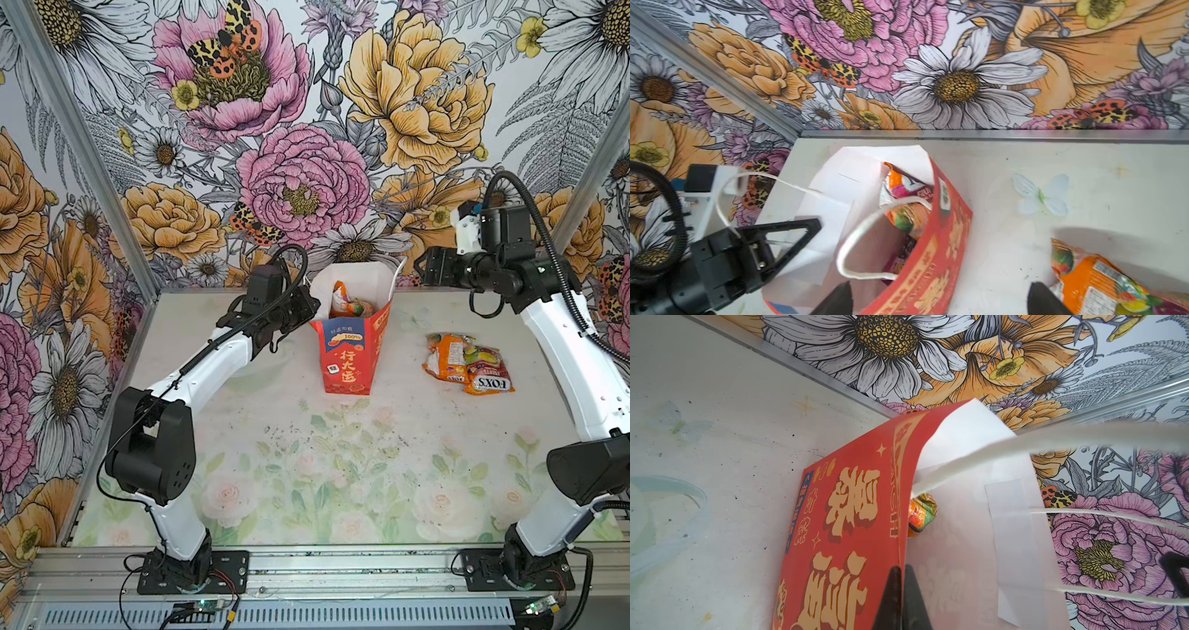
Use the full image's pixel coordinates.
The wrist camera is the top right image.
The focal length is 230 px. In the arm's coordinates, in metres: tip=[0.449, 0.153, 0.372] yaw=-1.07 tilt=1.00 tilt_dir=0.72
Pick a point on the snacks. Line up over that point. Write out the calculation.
Snacks: pixel (1112, 296)
Going straight down, the gripper lands at: (1003, 297)
Gap right in the image ~ 0.142 m
Gap up in the image ~ 0.001 m
Image right, in the arm's axes = (cos(yaw), sin(yaw)) = (cos(-1.07), sin(-1.07)) = (0.480, -0.877)
Image up, in the arm's axes = (-sin(yaw), cos(yaw)) = (0.877, 0.480)
Move = gap right * image right + gap up * image up = 0.142 * (0.480, -0.877) + 0.001 * (0.877, 0.480) = (0.069, -0.124) m
New position = tip + move = (0.449, 0.153) + (0.069, -0.124) = (0.518, 0.029) m
Distance to move = sqrt(0.069**2 + (-0.124)**2) = 0.142 m
Lined up before the move (within 0.02 m)? 0.142 >= 0.02, so no
